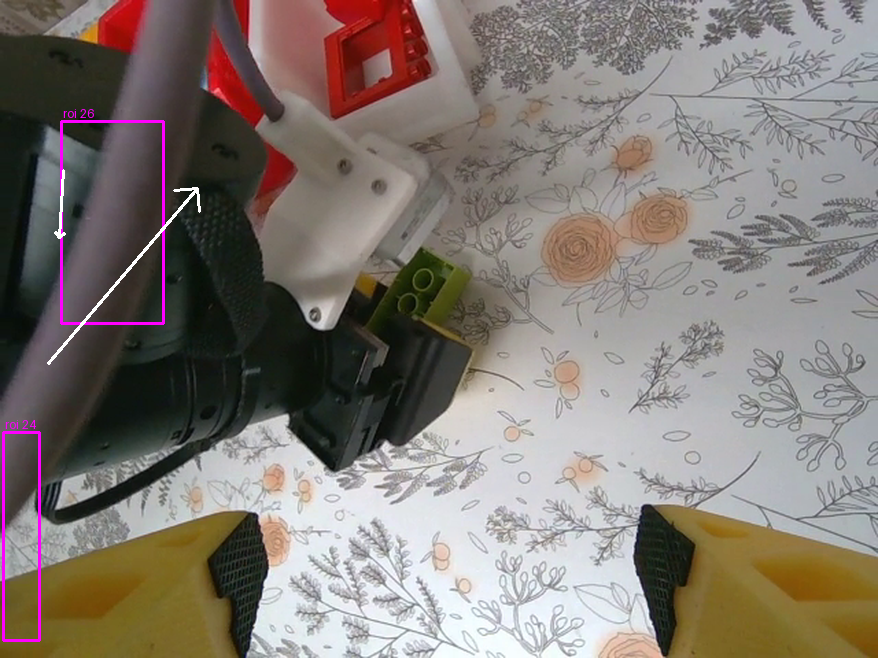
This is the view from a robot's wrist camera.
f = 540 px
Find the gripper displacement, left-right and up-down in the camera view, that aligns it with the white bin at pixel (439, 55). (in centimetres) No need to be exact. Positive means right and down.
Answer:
0, -8
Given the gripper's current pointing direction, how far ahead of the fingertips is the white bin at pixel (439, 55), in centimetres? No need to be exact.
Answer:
24
